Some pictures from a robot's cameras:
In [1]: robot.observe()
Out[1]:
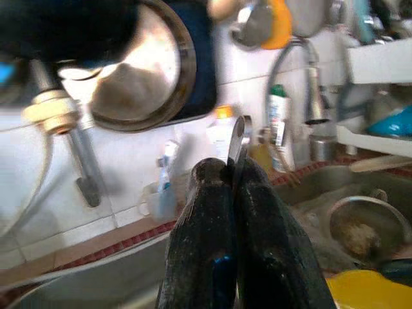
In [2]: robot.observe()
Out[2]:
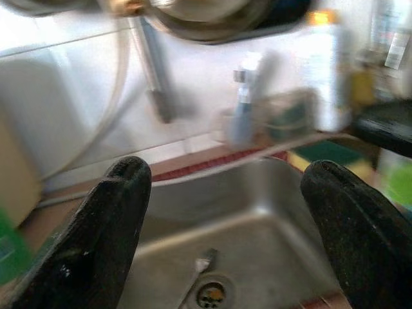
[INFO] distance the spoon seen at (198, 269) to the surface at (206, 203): 130 mm
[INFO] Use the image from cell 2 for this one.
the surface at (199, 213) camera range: 557 mm
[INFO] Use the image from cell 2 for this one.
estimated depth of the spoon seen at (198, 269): 492 mm
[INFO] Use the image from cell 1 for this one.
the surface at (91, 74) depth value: 480 mm
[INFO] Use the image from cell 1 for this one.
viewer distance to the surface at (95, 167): 576 mm
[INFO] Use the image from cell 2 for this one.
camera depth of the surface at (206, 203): 550 mm
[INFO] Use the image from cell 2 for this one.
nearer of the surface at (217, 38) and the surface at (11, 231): The surface at (11, 231)
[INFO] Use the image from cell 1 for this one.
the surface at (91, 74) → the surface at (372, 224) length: 746 mm
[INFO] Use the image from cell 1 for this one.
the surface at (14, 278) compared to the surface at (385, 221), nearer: The surface at (14, 278)
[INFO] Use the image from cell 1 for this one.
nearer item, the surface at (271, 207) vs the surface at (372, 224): The surface at (271, 207)
